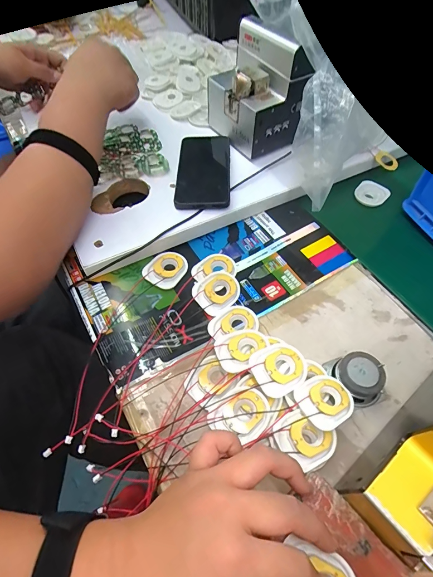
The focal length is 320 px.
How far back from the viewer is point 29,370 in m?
0.423

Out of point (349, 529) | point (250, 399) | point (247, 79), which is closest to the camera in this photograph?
point (349, 529)

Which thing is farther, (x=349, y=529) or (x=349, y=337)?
(x=349, y=337)

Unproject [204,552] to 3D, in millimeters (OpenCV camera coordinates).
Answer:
(-7, 153, 186)

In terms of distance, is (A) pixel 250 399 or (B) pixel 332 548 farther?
(A) pixel 250 399

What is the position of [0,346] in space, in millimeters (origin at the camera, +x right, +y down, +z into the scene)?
(-309, 83, 459)

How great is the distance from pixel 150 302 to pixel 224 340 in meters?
0.108

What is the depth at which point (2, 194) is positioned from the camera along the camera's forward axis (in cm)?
34.2

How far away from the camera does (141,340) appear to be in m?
0.368

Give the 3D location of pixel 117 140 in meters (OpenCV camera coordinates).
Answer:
(-0.167, -0.249, 0.540)

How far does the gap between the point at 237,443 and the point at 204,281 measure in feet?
0.669

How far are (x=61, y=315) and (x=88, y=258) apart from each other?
171 millimetres

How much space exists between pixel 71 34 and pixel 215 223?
2.684 ft

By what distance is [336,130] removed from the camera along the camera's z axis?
0.377 metres

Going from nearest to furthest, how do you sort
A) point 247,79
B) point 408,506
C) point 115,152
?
point 408,506 → point 247,79 → point 115,152

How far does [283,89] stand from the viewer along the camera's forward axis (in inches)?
17.77

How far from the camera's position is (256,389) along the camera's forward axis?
1.046 feet

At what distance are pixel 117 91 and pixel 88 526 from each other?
600 mm

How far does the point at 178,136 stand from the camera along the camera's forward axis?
1.756ft

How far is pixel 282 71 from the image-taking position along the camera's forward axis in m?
0.436

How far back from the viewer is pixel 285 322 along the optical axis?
0.392 meters

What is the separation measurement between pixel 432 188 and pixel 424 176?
21mm

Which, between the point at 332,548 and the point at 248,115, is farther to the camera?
the point at 248,115
